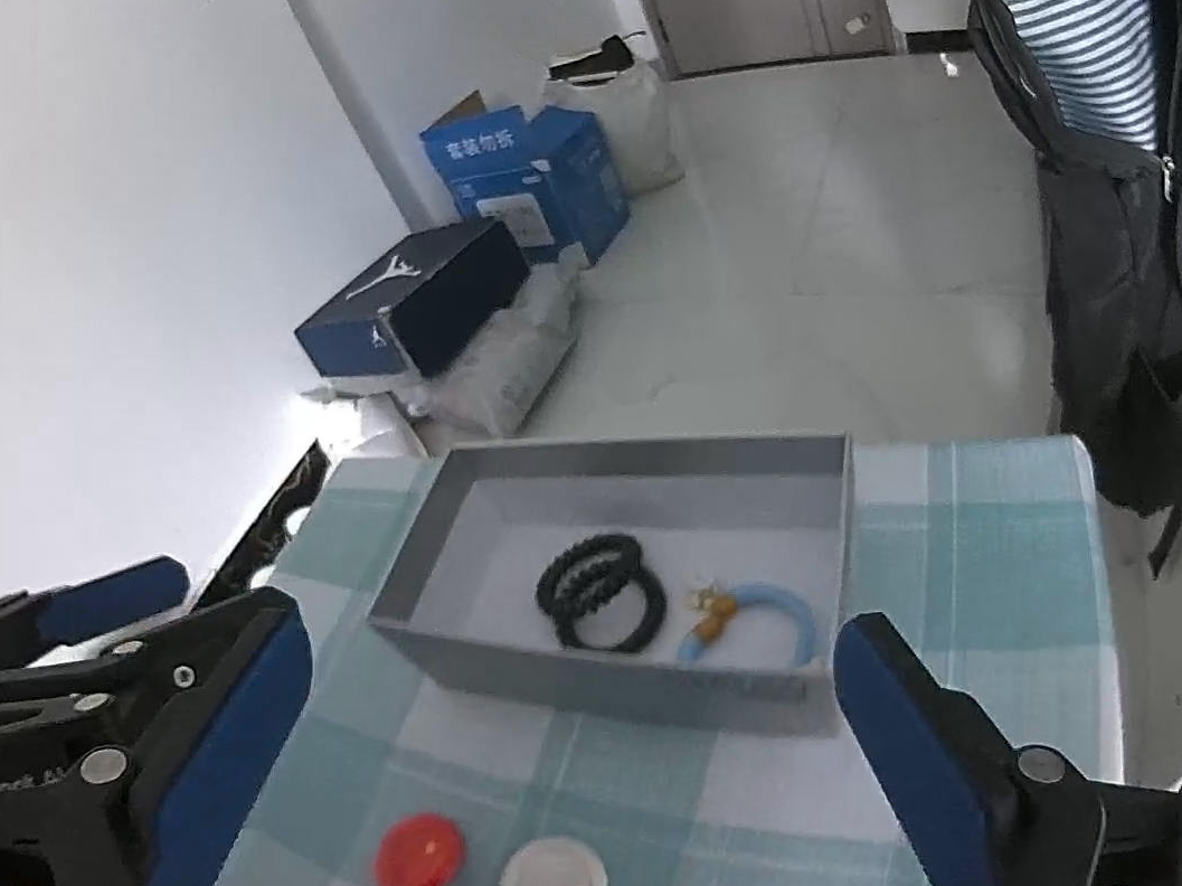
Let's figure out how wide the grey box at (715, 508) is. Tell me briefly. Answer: The physical width of the grey box at (715, 508) comes out to 113 mm.
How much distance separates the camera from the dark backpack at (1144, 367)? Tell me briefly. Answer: The dark backpack at (1144, 367) lies at roughly 295 mm from the camera.
